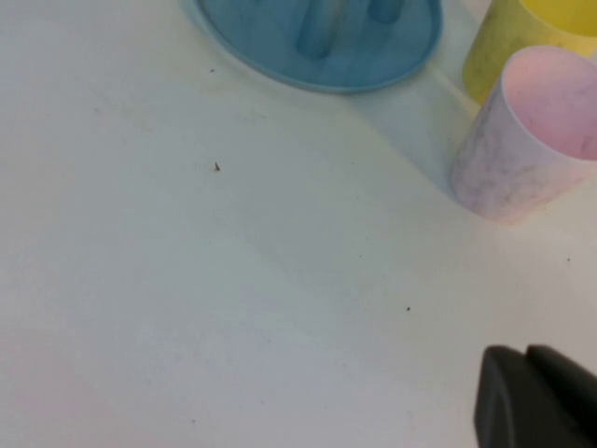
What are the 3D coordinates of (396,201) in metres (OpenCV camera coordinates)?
(0.063, -0.022, 0.357)

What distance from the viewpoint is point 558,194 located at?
0.324 meters

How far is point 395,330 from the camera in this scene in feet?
1.043

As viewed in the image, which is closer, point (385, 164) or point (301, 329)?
point (301, 329)

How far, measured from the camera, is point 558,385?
0.098 metres

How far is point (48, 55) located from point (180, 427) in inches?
9.32

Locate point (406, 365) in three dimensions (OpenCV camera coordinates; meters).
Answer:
(0.060, 0.071, 0.310)

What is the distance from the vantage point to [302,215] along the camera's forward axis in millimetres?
338

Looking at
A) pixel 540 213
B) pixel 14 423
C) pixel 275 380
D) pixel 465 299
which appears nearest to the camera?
pixel 14 423

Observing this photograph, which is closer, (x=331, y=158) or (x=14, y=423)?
(x=14, y=423)

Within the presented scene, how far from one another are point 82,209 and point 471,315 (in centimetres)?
22.8

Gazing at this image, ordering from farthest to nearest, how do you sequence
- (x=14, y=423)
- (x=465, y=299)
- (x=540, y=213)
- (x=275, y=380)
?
(x=540, y=213), (x=465, y=299), (x=275, y=380), (x=14, y=423)

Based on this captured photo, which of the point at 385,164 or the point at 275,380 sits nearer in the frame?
the point at 275,380

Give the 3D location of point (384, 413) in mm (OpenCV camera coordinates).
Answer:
(46, 93, 296)

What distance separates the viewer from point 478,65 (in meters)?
0.393

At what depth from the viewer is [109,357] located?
0.917ft

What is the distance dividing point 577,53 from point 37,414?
0.337 m

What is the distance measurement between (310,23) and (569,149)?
0.594ft

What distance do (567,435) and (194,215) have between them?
26.2 centimetres

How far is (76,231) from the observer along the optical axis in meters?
0.304

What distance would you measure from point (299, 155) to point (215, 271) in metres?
0.096

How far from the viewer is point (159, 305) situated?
296mm

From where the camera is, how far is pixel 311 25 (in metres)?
0.371
